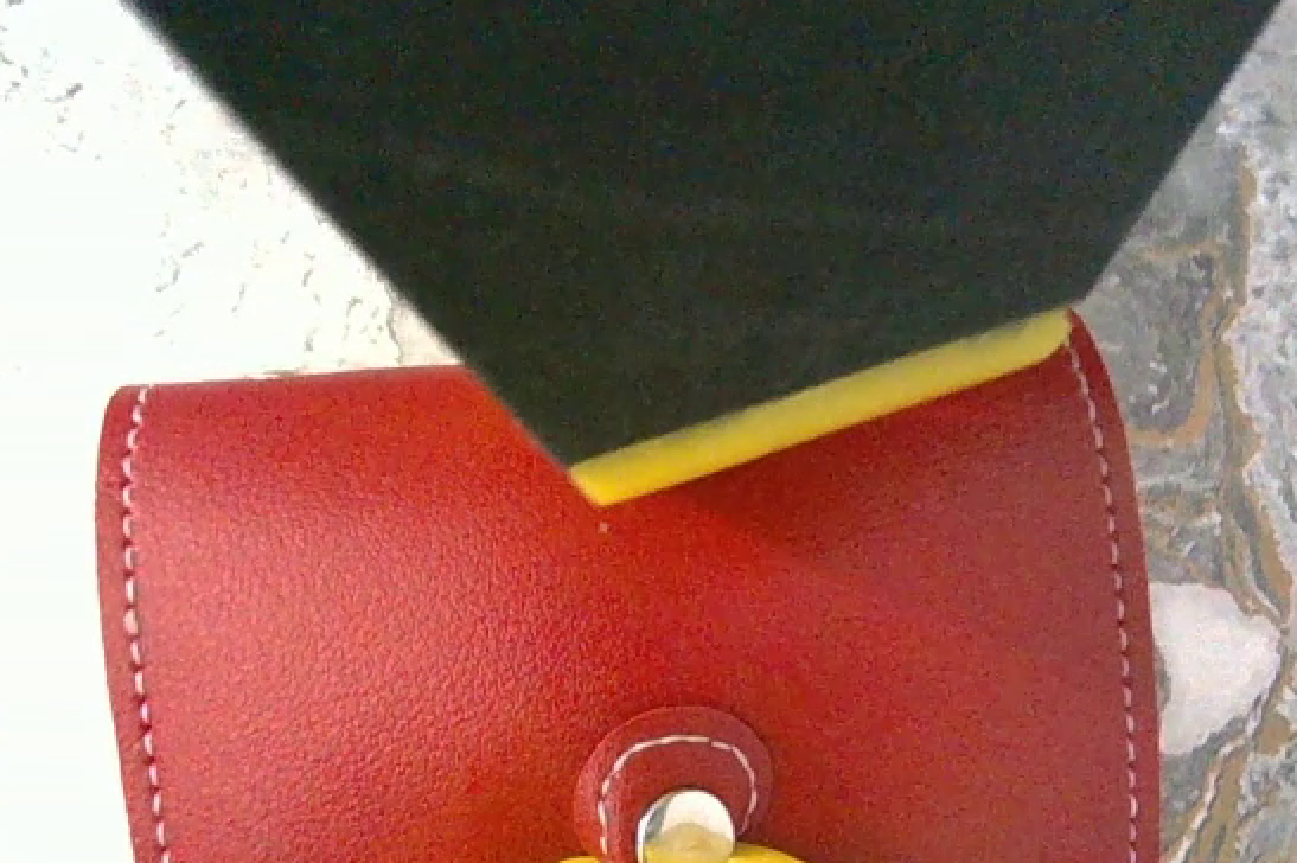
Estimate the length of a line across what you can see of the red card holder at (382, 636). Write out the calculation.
True size ~ 10.4 cm
Edges: (117, 723), (1148, 628)
Size in pixels = sqrt((1148 - 117)**2 + (723 - 628)**2) = 1035 px
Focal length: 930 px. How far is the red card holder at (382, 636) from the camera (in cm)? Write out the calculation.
Distance from the camera = focal length * true size / size in pixels = 930 * 10.4 / 1035 = 9.3 cm
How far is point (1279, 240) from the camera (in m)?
0.123
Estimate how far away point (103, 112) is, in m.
0.116
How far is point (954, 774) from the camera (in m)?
0.094
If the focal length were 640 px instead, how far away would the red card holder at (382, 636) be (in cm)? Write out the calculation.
Distance from the camera = focal length * true size / size in pixels = 640 * 10.4 / 1035 = 6.4 cm
